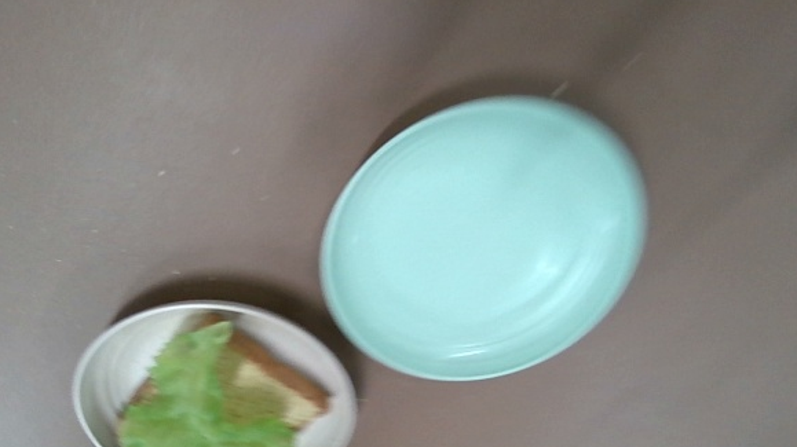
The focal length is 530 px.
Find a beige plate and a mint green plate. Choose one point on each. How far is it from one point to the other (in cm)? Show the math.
Beige plate: at (92, 374), depth: about 36.9 cm
Mint green plate: at (482, 237), depth: about 34.6 cm
Offset across the image: about 28.2 cm
Depth offset = 36.9 - 34.6 = 2.3 cm
Total distance = sqrt(offset across the image^2 + depth offset^2) = sqrt(28.2^2 + 2.3^2) = 28.3 cm
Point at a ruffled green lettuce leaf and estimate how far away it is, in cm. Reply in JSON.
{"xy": [200, 425], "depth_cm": 36.5}
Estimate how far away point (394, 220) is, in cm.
33.4
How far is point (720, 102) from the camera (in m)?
0.311
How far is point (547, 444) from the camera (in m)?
0.475
